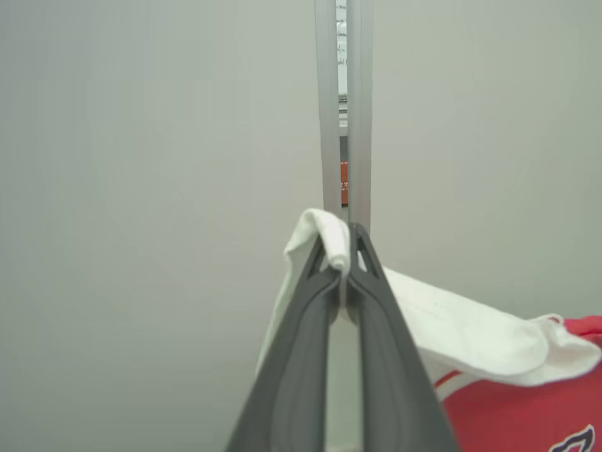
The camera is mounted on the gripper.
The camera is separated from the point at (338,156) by 47.4 centimetres.
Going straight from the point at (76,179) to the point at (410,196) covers 49.1 centimetres.
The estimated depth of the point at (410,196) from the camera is 51.9 centimetres.
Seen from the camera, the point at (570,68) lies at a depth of 49.3 centimetres.
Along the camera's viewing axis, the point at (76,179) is 41.3 centimetres out.
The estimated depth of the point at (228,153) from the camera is 44.1 centimetres.
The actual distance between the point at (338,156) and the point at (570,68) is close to 47.3 centimetres.
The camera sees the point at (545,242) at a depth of 60.9 centimetres.
